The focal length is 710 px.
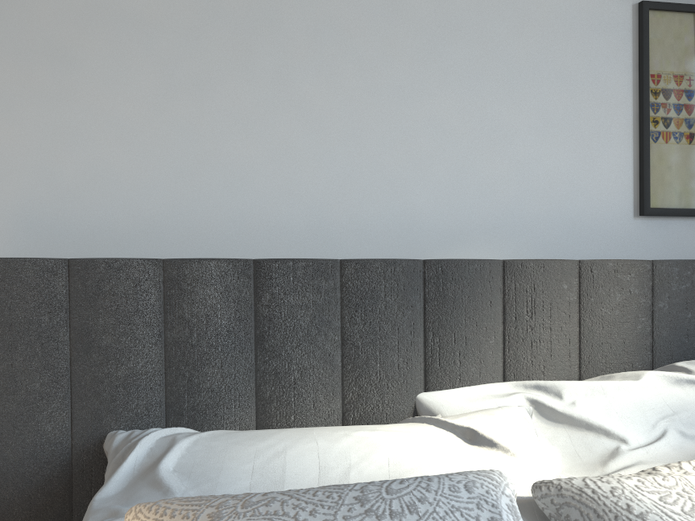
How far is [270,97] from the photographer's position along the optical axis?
61.0 inches

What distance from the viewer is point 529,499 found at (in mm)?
1012

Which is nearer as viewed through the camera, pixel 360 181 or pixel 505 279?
pixel 505 279

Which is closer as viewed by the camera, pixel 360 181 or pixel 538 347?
pixel 538 347

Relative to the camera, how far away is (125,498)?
1099 mm

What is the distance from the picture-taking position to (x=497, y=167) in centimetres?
163

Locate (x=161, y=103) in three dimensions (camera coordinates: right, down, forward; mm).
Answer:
(-388, -327, 1511)

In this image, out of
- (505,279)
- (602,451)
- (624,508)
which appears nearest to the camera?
(624,508)

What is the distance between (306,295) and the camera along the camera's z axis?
4.54ft

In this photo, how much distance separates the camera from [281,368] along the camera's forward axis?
4.50 ft

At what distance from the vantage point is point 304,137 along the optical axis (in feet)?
5.12

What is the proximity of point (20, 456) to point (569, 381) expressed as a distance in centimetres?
104

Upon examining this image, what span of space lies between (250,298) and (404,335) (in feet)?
1.03

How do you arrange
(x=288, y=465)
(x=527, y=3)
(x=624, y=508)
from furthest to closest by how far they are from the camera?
(x=527, y=3)
(x=288, y=465)
(x=624, y=508)

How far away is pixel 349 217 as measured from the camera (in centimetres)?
157

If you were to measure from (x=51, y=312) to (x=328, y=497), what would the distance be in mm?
717

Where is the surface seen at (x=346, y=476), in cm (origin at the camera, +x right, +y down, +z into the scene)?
(0, 34, 110)

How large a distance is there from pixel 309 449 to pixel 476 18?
104 centimetres

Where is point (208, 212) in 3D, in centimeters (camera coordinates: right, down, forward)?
(-29, -10, 152)

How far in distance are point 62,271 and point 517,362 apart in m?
0.90

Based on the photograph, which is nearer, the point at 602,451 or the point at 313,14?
the point at 602,451

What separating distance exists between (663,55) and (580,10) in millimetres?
230

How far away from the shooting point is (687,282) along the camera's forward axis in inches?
59.9
